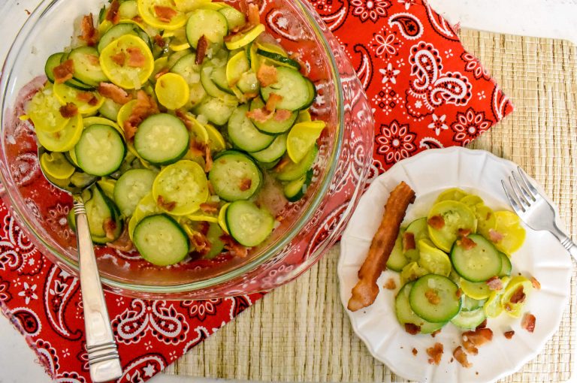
I'd like the distance from the camera to the zucchini slice with green skin @ 161,240.
That's 57.9 centimetres.
If I'm looking through this camera, how far away is the crumbled bacon piece @ 140,113?
I'd estimate 59.4 centimetres.
Tell me how far into the scene the spot at 503,67 sits, measured from the camera.
Depth: 73.7 centimetres.
Distance of the spot at 300,321 from the lens?
I'd estimate 71.1 centimetres.
Give me the direct distance from the zucchini slice with green skin @ 161,240 to the crumbled bacon piece @ 140,113.
They're about 10.1 centimetres apart.
the spot at 63,257 further than 26 centimetres from cam
Reply YES or NO.
YES
Camera distance of the spot at 212,255?
It's roughly 60.9 centimetres from the lens.
